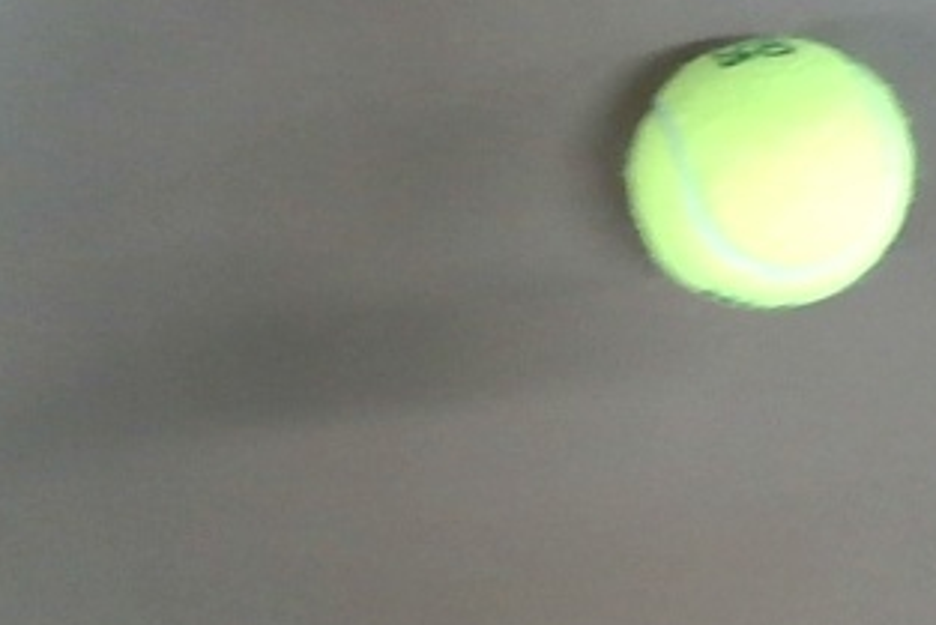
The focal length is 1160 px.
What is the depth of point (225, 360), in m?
0.354
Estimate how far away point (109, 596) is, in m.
0.390
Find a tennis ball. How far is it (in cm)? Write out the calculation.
Pixel: (773, 151)
Endpoints: (626, 173), (913, 173)
Size in pixels = 913 − 626 = 287 px
True size ≈ 6.9 cm
Depth = focal length × true size / size in pixels = 1160 × 6.9 / 287 = 27.9 cm
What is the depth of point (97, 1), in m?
0.315
